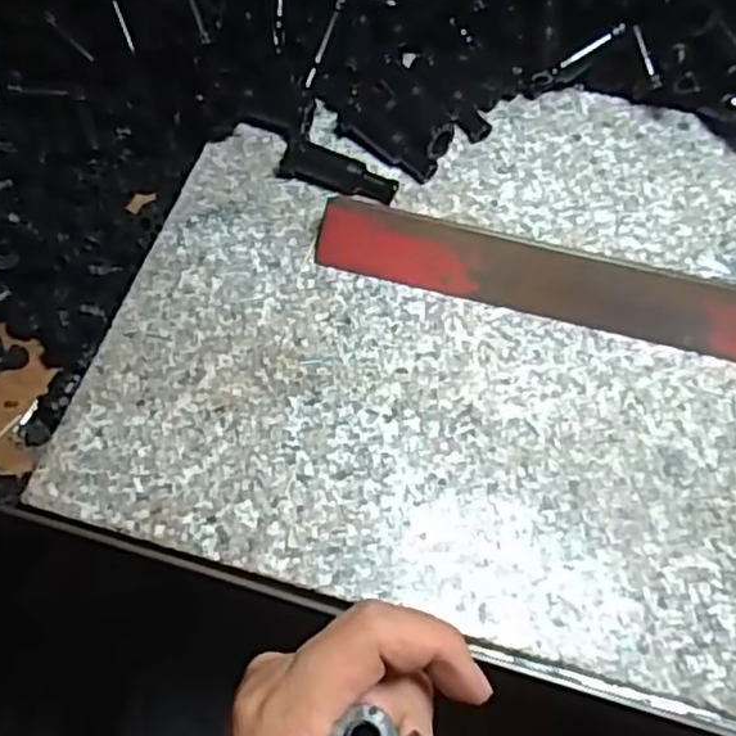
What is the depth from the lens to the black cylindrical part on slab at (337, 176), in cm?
43.5
